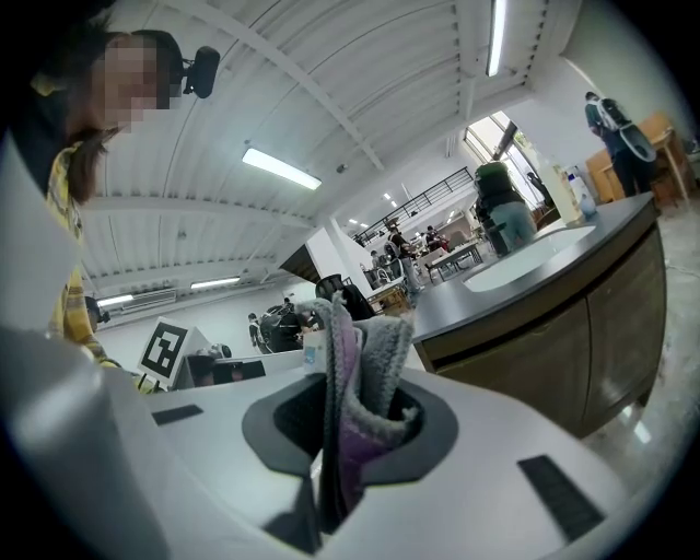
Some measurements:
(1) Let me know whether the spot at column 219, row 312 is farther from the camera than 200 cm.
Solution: Yes
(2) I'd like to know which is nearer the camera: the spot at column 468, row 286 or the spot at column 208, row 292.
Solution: The spot at column 468, row 286
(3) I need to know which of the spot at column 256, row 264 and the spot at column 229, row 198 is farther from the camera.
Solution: The spot at column 256, row 264
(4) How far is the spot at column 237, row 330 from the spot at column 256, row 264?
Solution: 200 cm
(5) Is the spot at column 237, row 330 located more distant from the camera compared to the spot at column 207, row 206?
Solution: Yes
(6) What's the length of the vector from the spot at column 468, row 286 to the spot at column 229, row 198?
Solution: 280 cm
